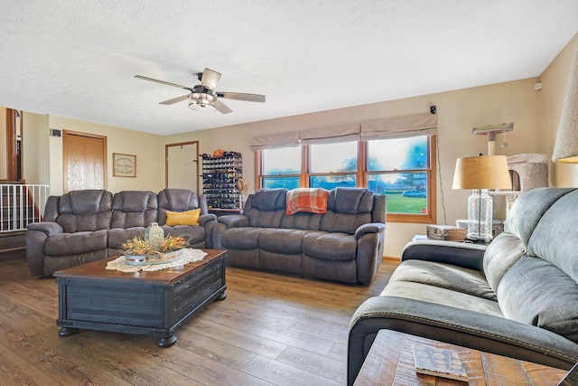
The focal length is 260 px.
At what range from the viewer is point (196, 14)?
1.99 m

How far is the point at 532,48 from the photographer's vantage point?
2473 mm

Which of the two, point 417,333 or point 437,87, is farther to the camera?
point 437,87

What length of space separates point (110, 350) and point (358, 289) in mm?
2221

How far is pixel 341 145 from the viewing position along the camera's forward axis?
14.6 feet

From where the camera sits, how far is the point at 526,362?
2.25ft

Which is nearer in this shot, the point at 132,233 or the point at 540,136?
the point at 540,136

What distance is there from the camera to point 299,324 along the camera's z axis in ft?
6.86

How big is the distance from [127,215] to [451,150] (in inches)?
196

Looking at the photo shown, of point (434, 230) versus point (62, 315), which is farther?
point (434, 230)

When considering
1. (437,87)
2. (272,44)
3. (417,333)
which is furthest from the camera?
(437,87)

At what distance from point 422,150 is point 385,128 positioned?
621 mm

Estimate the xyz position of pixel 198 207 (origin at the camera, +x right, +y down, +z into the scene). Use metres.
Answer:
(-1.62, 0.26, 4.69)

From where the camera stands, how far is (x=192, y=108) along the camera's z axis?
3025 millimetres

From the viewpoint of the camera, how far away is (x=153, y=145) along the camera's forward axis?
6125mm

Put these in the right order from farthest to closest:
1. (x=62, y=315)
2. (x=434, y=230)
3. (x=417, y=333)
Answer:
(x=434, y=230) → (x=62, y=315) → (x=417, y=333)

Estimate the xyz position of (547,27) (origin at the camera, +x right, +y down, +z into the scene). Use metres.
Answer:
(2.11, -1.35, 2.14)

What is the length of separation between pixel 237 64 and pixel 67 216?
11.0 feet

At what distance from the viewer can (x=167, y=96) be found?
3707mm

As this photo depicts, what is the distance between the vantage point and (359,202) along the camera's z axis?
3.59 meters

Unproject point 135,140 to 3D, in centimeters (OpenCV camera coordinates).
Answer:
(-337, -115, 579)

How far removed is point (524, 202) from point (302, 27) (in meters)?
2.01

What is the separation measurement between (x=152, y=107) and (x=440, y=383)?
15.5 ft
